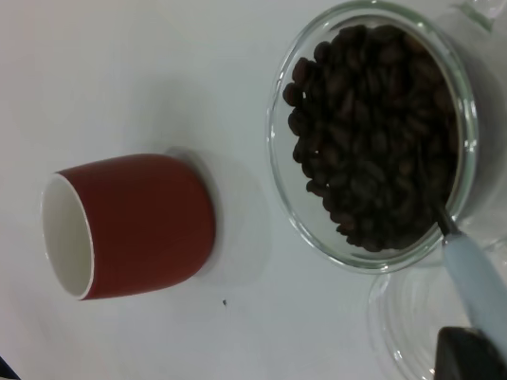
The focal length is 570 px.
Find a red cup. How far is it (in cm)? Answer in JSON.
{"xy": [129, 220], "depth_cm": 34.5}
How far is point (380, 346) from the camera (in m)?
0.301
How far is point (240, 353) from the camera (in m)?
0.397
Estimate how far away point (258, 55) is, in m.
0.332
